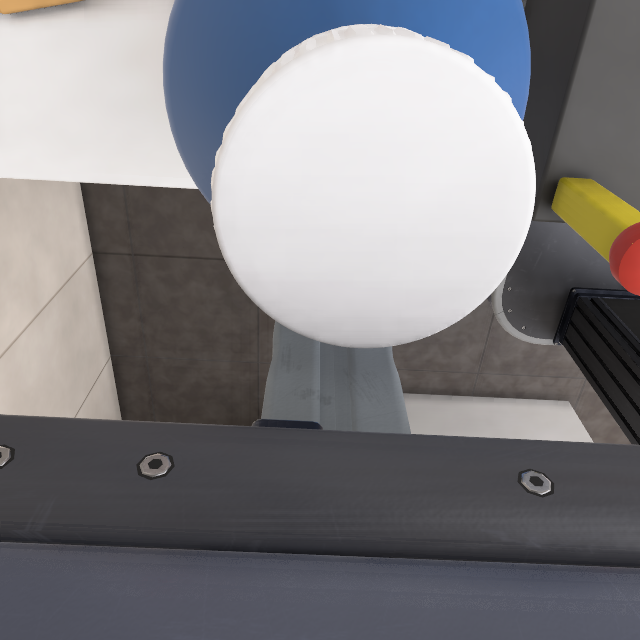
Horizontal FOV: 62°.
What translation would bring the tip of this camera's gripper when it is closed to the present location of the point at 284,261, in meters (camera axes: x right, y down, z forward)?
(-0.007, 0.001, -0.091)

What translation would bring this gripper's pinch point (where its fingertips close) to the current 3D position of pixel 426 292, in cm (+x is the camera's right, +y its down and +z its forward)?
(1.2, 0.5, -8.9)

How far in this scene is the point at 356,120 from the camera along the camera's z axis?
63 millimetres

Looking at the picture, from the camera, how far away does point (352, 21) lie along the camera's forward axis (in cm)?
9.3

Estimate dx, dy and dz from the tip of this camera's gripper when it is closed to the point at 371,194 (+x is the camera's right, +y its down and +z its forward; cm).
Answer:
(0.4, -0.7, -9.6)

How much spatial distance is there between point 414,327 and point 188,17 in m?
0.09

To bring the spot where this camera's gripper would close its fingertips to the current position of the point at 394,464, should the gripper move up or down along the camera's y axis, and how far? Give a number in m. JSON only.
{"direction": "down", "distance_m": 0.028}

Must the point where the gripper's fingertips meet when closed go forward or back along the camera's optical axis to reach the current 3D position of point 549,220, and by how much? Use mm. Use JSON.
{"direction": "forward", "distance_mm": 95}

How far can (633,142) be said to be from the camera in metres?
0.24

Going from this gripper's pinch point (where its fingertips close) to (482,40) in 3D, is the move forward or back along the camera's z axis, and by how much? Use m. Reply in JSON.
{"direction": "back", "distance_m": 0.054}

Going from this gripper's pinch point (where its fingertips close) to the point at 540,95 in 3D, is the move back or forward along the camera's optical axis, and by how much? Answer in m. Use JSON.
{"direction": "forward", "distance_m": 0.091}

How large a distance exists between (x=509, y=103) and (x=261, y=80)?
0.03 metres

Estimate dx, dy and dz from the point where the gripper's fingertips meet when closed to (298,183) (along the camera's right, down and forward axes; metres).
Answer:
(-0.005, -0.008, -0.097)

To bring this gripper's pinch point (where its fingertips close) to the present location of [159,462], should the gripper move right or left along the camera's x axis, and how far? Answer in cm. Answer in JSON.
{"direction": "left", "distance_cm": 2.4}

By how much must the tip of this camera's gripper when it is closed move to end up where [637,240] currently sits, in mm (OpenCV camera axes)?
(105, -18, 18)

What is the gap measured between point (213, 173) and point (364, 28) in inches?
0.98

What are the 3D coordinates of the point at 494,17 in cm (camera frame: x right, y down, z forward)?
(3.7, -6.5, 11.5)

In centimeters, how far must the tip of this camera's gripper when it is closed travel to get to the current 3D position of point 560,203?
14.1

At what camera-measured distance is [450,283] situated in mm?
74

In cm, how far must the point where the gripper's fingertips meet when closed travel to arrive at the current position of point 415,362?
131.2
